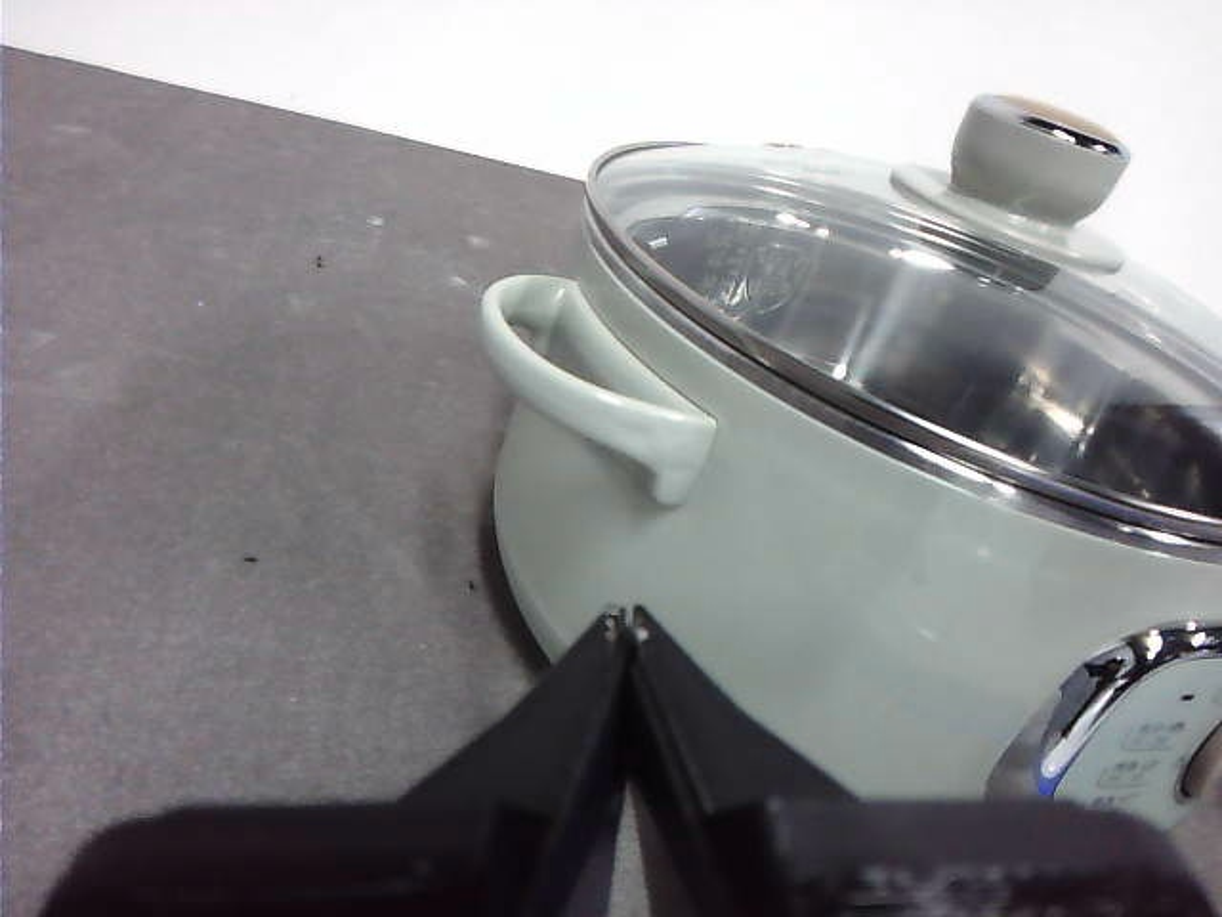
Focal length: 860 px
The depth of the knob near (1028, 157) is 23.3 centimetres.
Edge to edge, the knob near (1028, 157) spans 4.4 centimetres.
